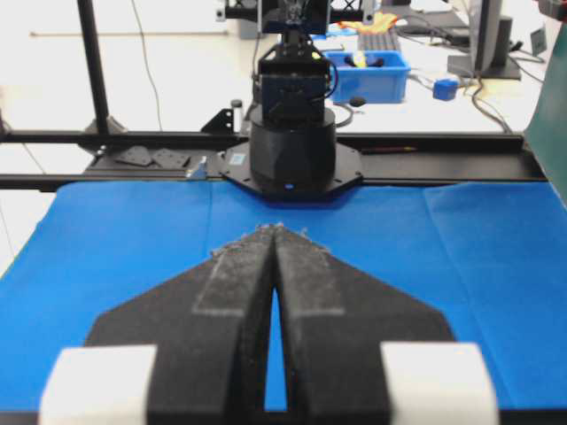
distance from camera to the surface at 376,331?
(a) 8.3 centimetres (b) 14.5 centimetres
(a)
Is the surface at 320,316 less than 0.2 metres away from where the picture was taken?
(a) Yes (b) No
(a)
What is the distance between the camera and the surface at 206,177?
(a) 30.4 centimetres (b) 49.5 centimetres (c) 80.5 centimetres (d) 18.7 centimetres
(c)
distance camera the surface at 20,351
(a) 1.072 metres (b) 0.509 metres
(b)
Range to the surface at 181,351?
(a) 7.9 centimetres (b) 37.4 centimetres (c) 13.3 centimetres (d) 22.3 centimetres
(a)
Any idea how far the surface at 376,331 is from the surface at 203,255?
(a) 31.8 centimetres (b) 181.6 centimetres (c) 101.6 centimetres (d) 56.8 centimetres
(d)
